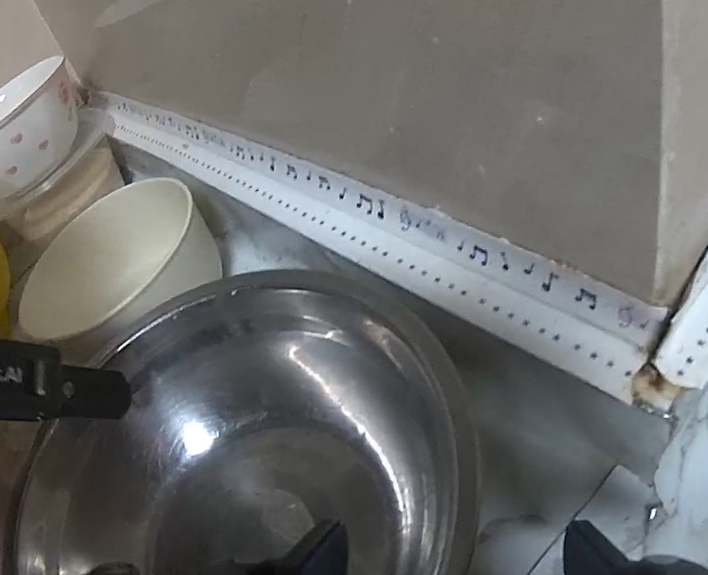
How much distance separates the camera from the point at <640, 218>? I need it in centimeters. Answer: Roughly 14 centimeters.
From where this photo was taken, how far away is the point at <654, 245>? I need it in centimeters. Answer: I'd estimate 14 centimeters.
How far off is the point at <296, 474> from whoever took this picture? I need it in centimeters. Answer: That's 20 centimeters.
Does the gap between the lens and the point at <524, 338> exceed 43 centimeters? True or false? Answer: False.
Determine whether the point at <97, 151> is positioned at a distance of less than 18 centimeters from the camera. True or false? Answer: False.
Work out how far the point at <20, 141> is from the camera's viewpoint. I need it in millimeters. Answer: Maybe 345 millimeters.
